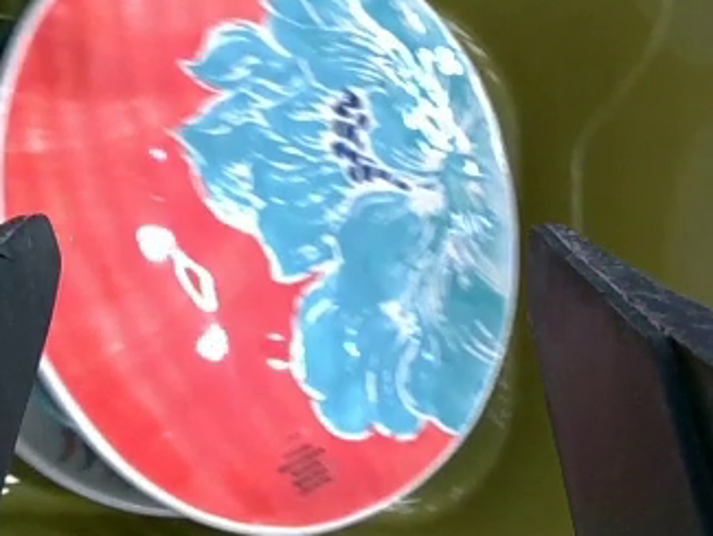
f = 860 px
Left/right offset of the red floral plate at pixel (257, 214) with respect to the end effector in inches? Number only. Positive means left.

+0.6

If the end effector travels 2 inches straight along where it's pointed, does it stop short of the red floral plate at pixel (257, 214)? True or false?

True.

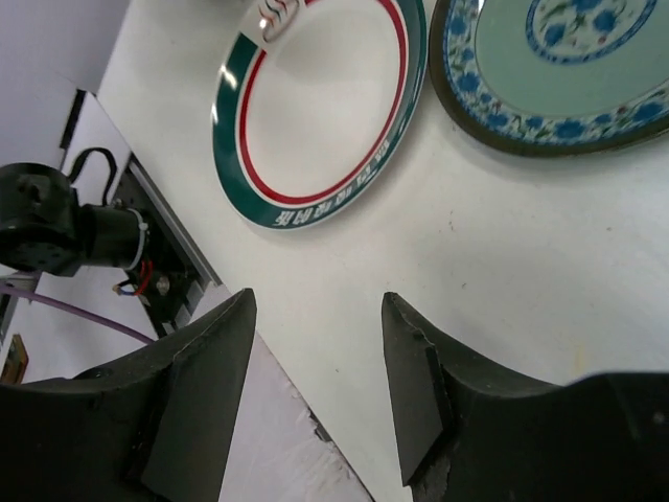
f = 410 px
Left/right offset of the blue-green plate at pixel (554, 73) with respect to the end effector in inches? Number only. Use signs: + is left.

-4.5

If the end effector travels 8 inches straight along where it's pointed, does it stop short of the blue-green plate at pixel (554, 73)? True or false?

False.

